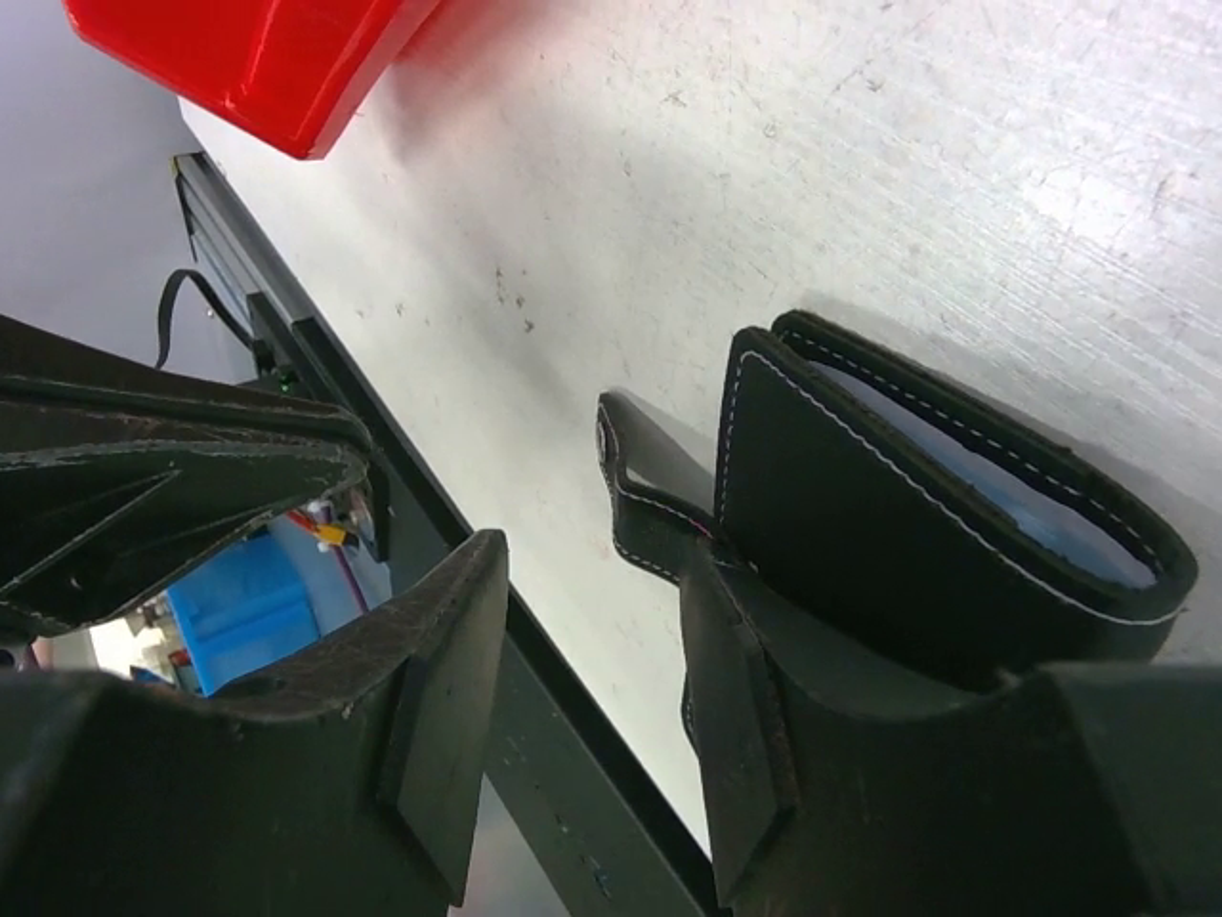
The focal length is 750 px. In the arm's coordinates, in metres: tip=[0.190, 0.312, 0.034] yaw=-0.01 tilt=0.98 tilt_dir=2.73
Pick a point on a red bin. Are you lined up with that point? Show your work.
Red bin: at (287, 67)
Going straight down, the gripper lands at: (658, 521)
Error right in the picture ≈ -0.122 m
Error up in the picture ≈ 0.080 m
Picture right, in the arm's axes = (cos(yaw), sin(yaw)) = (cos(-0.01), sin(-0.01)) = (1.000, -0.010)
Picture up, in the arm's axes = (-sin(yaw), cos(yaw)) = (0.010, 1.000)
Move = error right × picture right + error up × picture up = -0.122 × (1.000, -0.010) + 0.080 × (0.010, 1.000) = (-0.121, 0.081) m
Target = tip + move = (0.190, 0.312) + (-0.121, 0.081) = (0.069, 0.393) m
Length of the move = √((-0.121)² + 0.081²) = 0.146 m
Lined up (within 0.02 m)? 0.146 ≥ 0.02, so no
